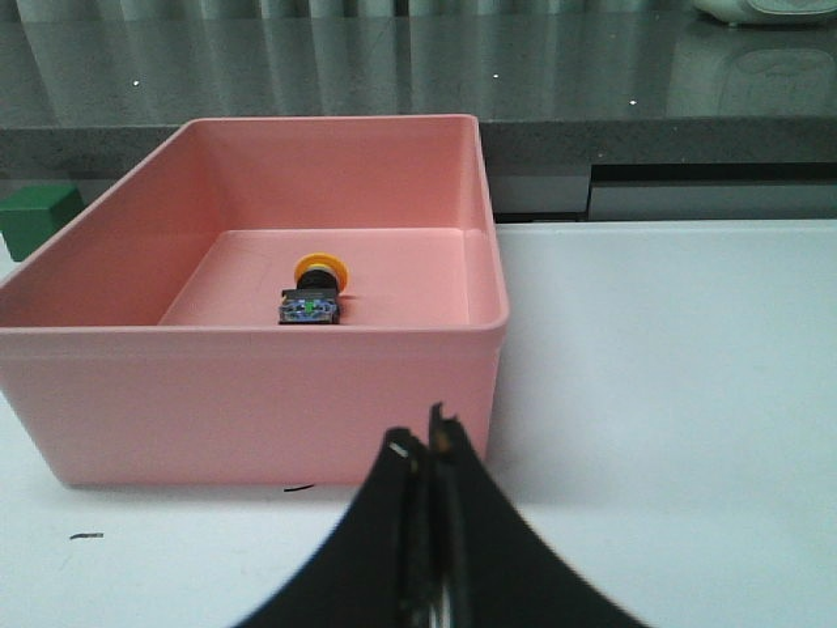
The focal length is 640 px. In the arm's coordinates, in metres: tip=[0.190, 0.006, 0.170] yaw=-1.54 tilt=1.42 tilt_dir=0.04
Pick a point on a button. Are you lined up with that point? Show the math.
Button: pixel (311, 292)
Spot straight below the gripper: below the picture
Gap right in the picture ~ -0.079 m
Gap up in the picture ~ 0.289 m
Picture right, in the arm's axes = (cos(yaw), sin(yaw)) = (cos(-1.54), sin(-1.54)) = (0.031, -1.000)
Picture up, in the arm's axes = (-sin(yaw), cos(yaw)) = (1.000, 0.031)
Move = gap right * picture right + gap up * picture up = -0.079 * (0.031, -1.000) + 0.289 * (1.000, 0.031) = (0.287, 0.088) m
New position = tip + move = (0.190, 0.006) + (0.287, 0.088) = (0.477, 0.094) m
Distance to move = sqrt(0.287**2 + 0.088**2) = 0.300 m
Lined up (within 0.02 m)? 0.300 >= 0.02, so no
